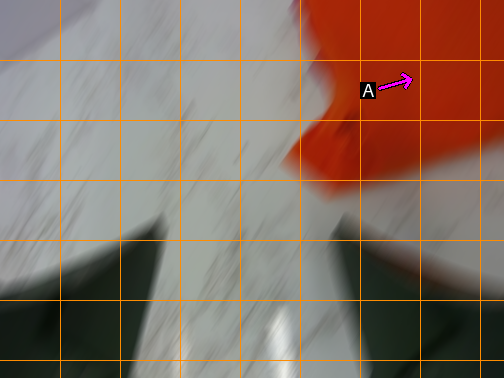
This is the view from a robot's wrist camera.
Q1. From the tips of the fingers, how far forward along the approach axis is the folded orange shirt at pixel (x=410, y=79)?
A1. 8.3 cm ahead.

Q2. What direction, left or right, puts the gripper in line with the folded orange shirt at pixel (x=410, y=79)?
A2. Right, no doubt.

